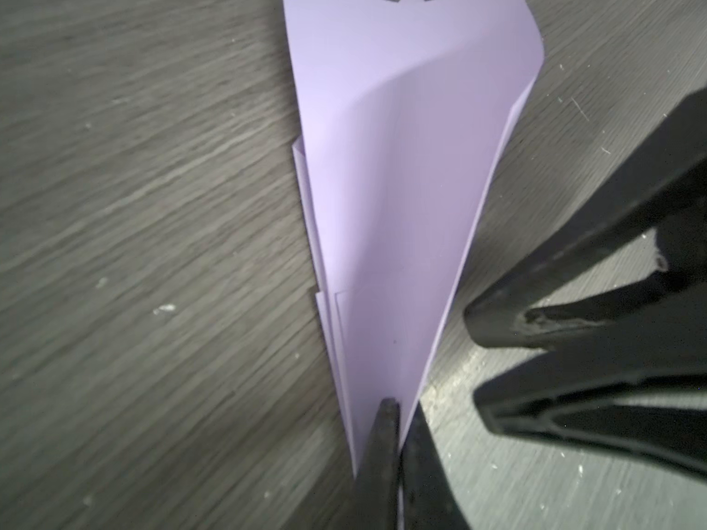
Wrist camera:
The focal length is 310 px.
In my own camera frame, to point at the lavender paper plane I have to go up.
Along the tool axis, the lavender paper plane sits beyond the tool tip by 78 millimeters.
